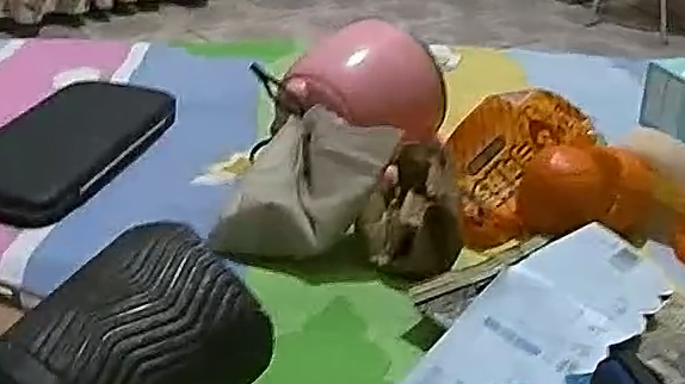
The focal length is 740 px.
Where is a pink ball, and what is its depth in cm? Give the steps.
Location: (366, 86)
Opposite edges: (308, 50), (445, 101)
Apparent size = √((445 - 308)² + (101 - 50)²) = 146 px
True size ≈ 7.6 cm
Depth = focal length · true size / apparent size = 740 · 7.6 / 146 = 38.5 cm
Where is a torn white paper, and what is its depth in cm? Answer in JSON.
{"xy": [534, 342], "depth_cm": 23.6}
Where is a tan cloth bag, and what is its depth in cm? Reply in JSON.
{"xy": [307, 187], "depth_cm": 31.2}
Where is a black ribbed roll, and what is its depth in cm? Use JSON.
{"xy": [128, 354], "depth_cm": 18.8}
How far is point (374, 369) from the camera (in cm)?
25.5
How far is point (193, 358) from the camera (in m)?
0.197
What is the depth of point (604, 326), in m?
0.233
